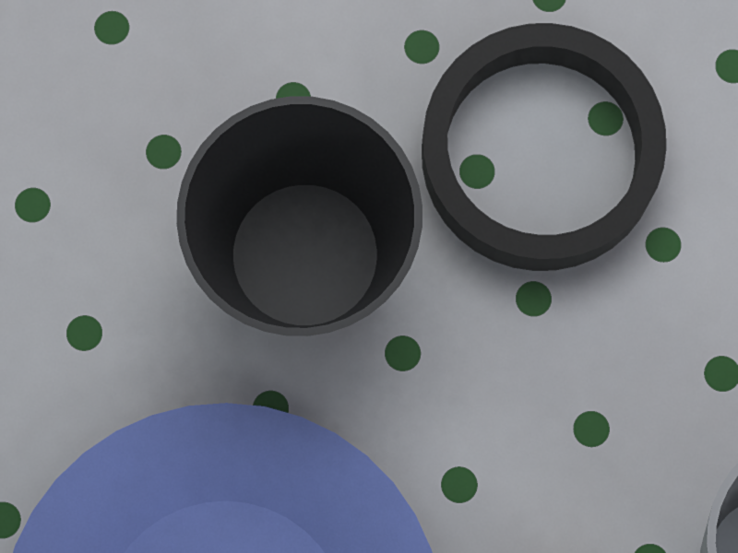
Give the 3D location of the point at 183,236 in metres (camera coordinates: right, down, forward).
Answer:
(-0.068, -0.015, 0.818)

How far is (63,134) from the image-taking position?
35.60 inches

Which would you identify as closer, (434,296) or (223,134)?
(223,134)

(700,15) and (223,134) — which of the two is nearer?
(223,134)

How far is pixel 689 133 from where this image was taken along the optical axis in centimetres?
90.5

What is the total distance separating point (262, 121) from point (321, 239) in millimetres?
74

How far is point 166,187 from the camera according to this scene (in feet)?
2.953

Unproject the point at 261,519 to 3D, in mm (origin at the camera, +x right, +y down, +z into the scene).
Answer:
(-42, 94, 871)

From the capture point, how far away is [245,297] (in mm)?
883

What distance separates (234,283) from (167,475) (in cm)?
7.9

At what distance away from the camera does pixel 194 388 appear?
2.902 feet

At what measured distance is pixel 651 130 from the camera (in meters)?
0.880

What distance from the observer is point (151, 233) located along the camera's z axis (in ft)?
2.941

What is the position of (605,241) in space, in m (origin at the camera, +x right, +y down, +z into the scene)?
(0.092, -0.014, 0.871)

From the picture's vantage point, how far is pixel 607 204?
89.9 centimetres

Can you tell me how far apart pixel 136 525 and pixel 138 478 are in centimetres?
1.8

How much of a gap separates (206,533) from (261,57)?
0.633ft

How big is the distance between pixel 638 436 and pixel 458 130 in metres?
0.142

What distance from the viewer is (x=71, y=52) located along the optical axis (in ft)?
2.988

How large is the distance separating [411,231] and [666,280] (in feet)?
0.414
